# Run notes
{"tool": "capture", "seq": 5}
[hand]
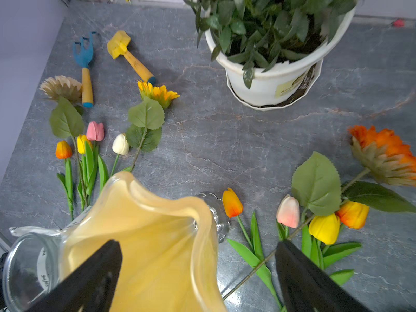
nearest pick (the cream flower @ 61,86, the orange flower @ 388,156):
The orange flower.
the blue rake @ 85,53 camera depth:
45.8 centimetres.
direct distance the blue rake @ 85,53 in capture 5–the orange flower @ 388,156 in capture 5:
66.6 centimetres.
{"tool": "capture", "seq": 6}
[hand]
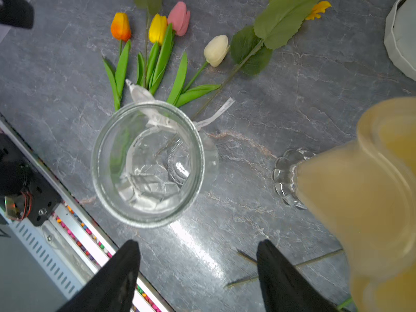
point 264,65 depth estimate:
30.9 centimetres.
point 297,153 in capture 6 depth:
29.7 centimetres.
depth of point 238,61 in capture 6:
29.6 centimetres.
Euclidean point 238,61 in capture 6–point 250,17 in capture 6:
8.9 centimetres.
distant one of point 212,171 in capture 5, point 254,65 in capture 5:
Point 212,171 in capture 5.
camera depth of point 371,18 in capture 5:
31.8 centimetres.
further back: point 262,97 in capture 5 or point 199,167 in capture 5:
Point 199,167 in capture 5.
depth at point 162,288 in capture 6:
30.9 centimetres.
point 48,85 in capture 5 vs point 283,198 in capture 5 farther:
Point 48,85 in capture 5.
